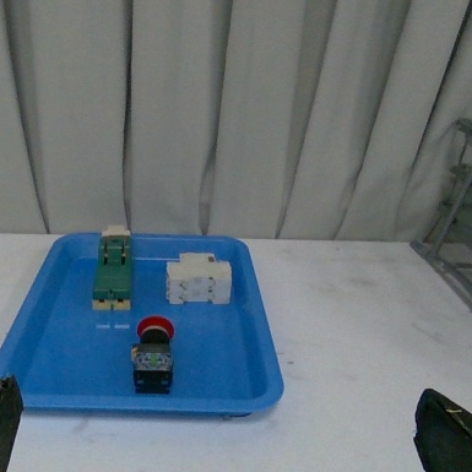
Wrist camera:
Q1. How wide does the hand have to open to take the white terminal block at column 199, row 280? Tell me briefly.
A1. Something like 7.6 cm.

Q2. Of the button and the blue tray, which is a longer way from the camera? Tell me briefly.
A2. the blue tray

Q3. Could you work out the distance between the blue tray at column 63, row 324 and the button at column 151, row 356? Tell me briefly.
A3. Somewhere around 14.1 cm.

Q4. how far away is the green-and-cream switch block at column 112, row 275 from the white terminal block at column 199, row 280
Tell me briefly.
A4. It's about 10.6 cm.

Q5. What's the camera's distance to the green-and-cream switch block at column 112, row 275? Tell me briefly.
A5. That's 59.6 cm.

